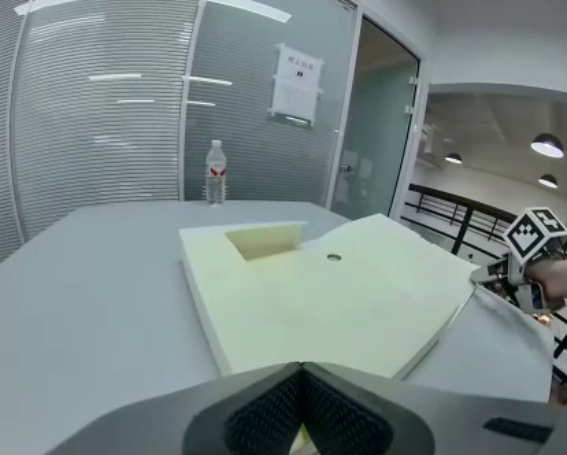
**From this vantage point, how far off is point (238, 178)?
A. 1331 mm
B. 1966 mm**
A

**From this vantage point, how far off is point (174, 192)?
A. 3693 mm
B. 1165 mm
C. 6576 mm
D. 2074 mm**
B

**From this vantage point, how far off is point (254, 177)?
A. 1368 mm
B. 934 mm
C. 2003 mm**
A

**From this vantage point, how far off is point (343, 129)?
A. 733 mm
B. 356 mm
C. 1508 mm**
C

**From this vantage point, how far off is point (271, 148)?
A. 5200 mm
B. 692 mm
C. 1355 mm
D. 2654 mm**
C

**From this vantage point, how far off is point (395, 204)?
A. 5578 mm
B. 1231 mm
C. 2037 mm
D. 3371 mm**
C

